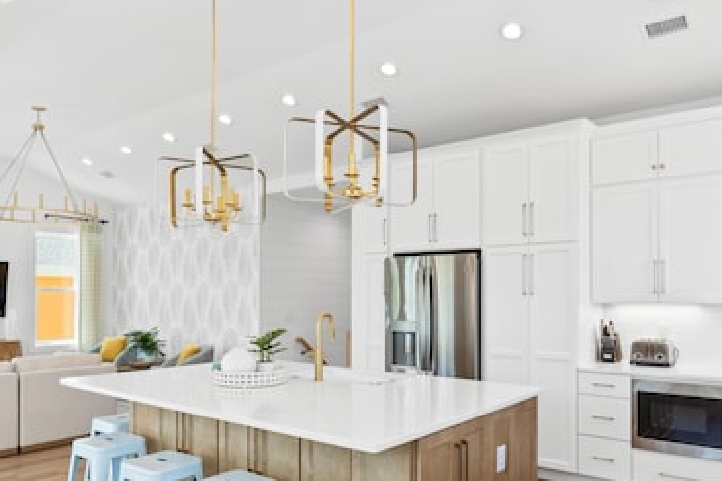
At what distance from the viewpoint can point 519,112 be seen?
5056mm

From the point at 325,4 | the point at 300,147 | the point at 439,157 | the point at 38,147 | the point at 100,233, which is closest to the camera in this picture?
the point at 325,4

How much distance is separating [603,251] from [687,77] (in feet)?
4.07

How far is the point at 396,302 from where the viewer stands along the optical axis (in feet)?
17.1

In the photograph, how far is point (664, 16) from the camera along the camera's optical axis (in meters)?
3.73

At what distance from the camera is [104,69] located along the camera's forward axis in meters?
5.25

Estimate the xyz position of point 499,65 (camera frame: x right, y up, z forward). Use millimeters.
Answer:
(958, 1188, 4497)

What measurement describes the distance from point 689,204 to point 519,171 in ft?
3.82

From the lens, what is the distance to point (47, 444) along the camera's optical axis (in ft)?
17.7

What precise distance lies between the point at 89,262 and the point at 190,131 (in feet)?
11.7

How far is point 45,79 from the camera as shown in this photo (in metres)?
5.43

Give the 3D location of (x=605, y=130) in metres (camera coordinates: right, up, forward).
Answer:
(1.70, 0.75, 4.49)

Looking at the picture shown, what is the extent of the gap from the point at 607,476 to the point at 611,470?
0.05m

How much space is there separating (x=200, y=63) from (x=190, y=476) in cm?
338

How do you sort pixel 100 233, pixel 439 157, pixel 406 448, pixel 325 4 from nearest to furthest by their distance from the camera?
pixel 406 448 < pixel 325 4 < pixel 439 157 < pixel 100 233

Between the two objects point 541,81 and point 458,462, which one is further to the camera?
point 541,81

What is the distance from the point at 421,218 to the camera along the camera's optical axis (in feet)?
17.2

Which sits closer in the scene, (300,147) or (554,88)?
(554,88)

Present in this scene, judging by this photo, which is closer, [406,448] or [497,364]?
[406,448]

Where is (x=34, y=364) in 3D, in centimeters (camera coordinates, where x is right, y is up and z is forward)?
(-278, -107, 537)

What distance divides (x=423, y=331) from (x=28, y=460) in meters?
3.35

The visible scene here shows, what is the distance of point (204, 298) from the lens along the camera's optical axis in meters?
8.14

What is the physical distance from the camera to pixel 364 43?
4.55 m
